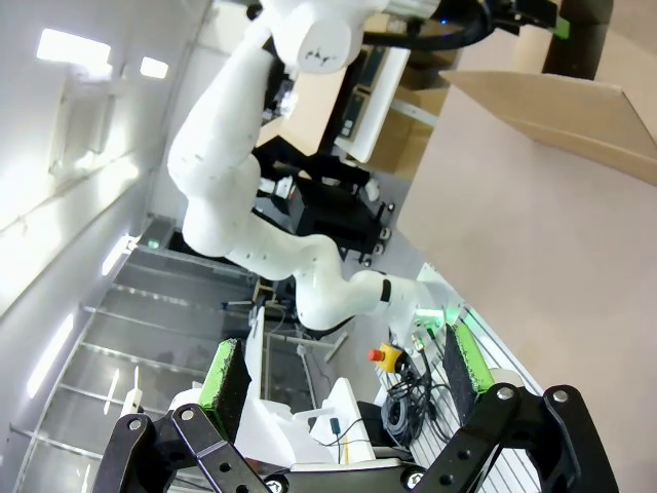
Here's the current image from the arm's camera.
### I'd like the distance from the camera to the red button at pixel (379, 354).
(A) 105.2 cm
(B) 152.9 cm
(A) 105.2 cm

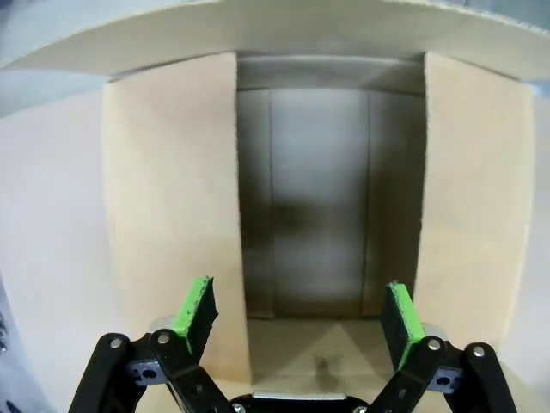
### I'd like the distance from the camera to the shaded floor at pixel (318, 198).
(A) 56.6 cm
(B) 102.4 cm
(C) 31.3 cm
(C) 31.3 cm

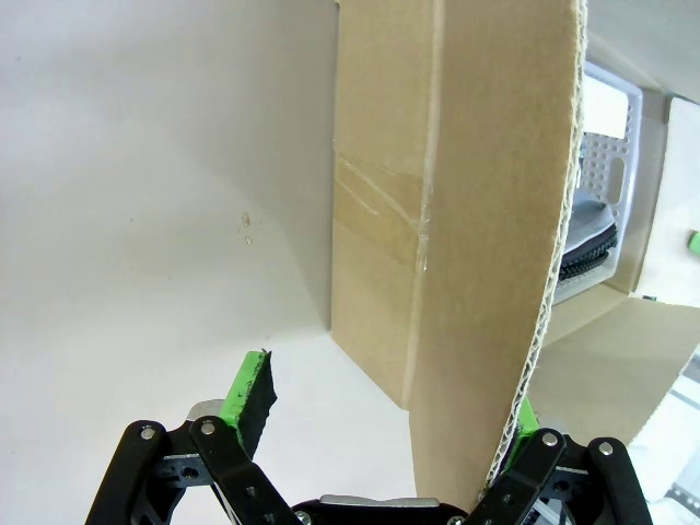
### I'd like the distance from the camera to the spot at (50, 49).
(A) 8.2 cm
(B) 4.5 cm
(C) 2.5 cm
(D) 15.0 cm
(D) 15.0 cm

